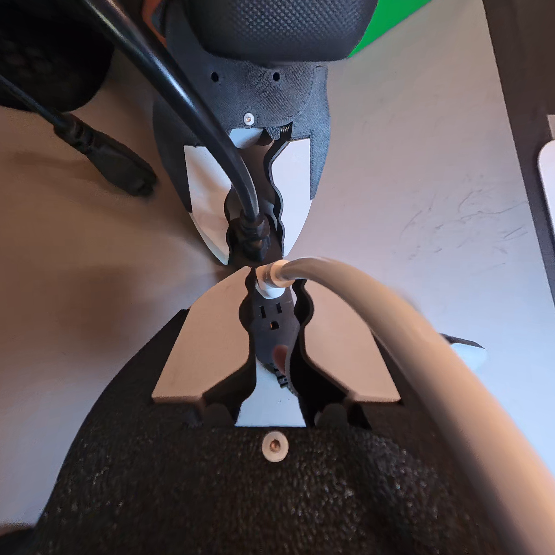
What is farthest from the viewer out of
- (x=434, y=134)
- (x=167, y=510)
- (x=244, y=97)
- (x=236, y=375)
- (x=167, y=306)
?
(x=434, y=134)

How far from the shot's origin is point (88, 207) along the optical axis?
20.1 cm

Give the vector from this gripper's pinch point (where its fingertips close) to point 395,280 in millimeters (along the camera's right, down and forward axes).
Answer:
(113, 11, 77)

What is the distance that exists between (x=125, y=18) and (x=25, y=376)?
0.25 metres

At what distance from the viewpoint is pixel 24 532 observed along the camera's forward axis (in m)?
0.17

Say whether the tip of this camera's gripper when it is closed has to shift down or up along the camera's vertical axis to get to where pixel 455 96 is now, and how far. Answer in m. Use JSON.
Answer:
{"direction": "up", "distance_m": 0.185}

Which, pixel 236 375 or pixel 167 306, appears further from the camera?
pixel 167 306

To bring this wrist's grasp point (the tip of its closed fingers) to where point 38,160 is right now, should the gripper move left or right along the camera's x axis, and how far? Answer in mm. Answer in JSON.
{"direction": "left", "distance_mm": 207}

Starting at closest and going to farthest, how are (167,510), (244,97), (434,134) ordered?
1. (167,510)
2. (244,97)
3. (434,134)

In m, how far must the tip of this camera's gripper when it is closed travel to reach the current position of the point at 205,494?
0.11

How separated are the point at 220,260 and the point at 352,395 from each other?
0.15m

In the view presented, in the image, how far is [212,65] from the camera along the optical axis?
0.11 meters

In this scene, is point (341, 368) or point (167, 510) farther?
point (341, 368)

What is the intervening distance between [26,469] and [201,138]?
271 mm

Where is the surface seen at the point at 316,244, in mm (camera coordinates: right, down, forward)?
(37, -31, 218)

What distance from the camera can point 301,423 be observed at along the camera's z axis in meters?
0.20

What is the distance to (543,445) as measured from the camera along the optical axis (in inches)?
8.56

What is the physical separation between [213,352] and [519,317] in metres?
0.30

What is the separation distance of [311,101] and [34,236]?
240 mm

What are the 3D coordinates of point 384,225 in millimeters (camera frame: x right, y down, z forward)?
(104, -51, 226)

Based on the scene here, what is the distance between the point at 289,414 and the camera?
19.9 cm

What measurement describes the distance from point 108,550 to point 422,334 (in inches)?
2.42

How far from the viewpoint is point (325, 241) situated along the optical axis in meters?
0.22

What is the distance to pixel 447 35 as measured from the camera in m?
0.26

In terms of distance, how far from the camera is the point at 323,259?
0.07 m

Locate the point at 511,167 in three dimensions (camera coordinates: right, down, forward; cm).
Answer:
(24.7, -11.7, 24.7)

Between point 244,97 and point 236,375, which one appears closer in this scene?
point 236,375
